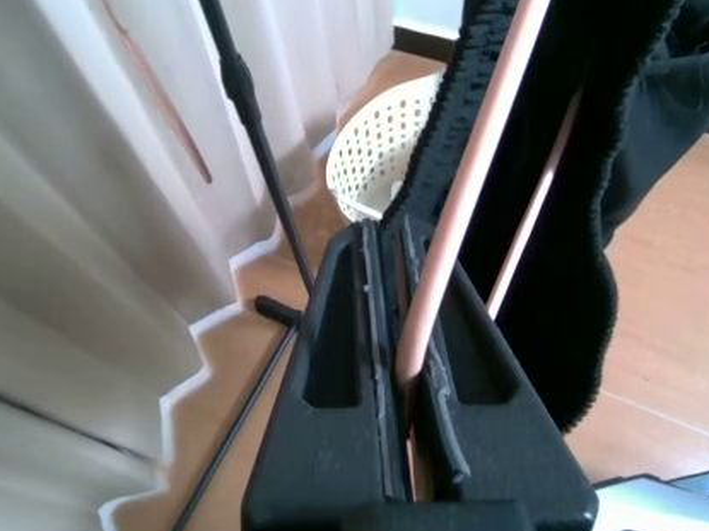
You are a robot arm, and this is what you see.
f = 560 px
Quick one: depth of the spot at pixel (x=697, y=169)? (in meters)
~1.490 meters.

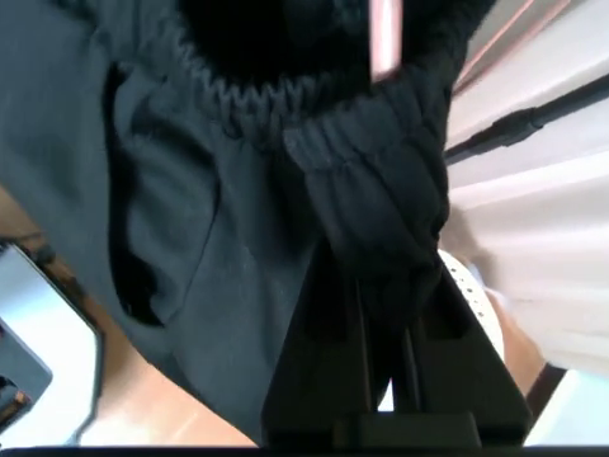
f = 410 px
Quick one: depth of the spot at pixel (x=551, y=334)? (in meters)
~1.277 meters.

